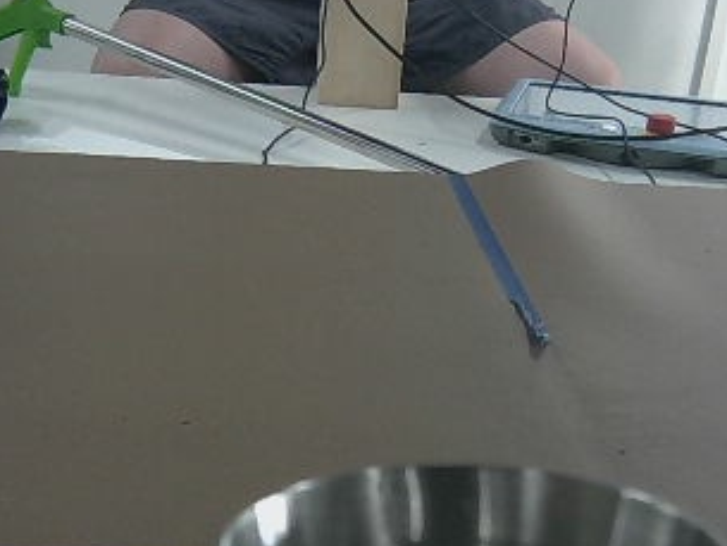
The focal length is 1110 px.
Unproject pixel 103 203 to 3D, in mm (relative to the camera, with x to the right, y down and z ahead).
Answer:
(-139, -37, 596)

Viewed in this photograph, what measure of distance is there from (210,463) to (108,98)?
92.8cm

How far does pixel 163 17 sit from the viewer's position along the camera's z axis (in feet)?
4.643

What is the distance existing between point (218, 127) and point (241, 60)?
34.6 centimetres

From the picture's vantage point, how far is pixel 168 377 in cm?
41.8

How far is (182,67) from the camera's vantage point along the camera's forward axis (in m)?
1.083

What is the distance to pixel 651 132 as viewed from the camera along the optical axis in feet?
3.678

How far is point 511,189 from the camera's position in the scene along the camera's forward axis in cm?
66.5

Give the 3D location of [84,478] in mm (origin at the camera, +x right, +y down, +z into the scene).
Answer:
(-89, 65, 350)

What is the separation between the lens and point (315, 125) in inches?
39.69

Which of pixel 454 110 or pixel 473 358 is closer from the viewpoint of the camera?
pixel 473 358

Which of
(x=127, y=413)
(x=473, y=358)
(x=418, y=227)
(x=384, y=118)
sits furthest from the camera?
(x=384, y=118)

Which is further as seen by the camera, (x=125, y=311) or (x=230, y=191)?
(x=230, y=191)

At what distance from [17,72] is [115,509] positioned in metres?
0.955

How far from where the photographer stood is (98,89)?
1.259 metres

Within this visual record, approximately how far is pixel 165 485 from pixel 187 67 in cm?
78.5

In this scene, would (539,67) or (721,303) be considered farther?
(539,67)

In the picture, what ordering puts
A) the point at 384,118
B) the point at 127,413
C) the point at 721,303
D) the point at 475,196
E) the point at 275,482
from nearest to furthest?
the point at 275,482 < the point at 127,413 < the point at 721,303 < the point at 475,196 < the point at 384,118

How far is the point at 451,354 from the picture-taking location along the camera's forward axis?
456 mm

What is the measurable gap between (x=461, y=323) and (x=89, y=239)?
0.629 ft

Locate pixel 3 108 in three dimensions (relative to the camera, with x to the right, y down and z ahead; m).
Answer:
(-0.357, -0.163, 1.107)

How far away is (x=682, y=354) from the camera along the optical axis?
47.3 centimetres

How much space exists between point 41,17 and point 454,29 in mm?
599
